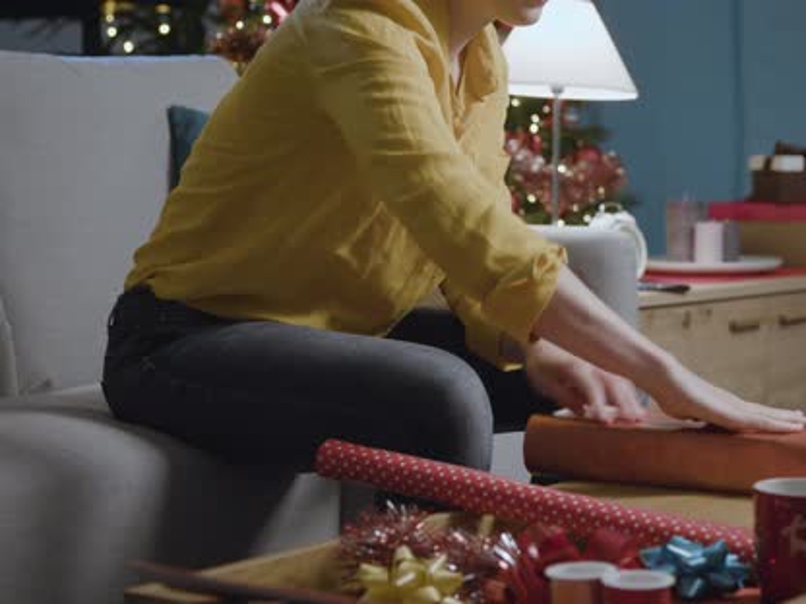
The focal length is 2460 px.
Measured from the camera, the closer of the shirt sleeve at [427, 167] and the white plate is the shirt sleeve.
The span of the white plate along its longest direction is 26 cm.
